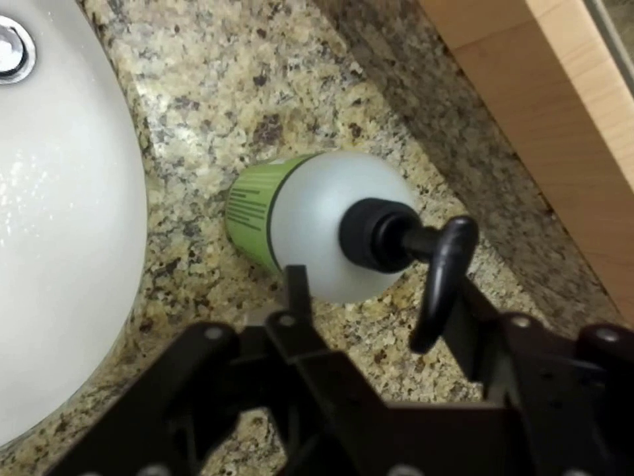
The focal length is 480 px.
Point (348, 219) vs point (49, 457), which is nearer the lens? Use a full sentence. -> Point (348, 219) and point (49, 457) differ in depth, and the closer of them is point (348, 219).
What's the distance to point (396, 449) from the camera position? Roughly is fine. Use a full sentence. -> Relative to the camera, point (396, 449) sits at a depth of 0.07 meters.
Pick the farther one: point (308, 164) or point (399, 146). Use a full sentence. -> Looking at point (308, 164) and point (399, 146), the one further back is point (399, 146).
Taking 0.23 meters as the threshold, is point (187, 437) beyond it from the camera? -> No.
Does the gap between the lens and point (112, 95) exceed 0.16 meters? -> Yes.
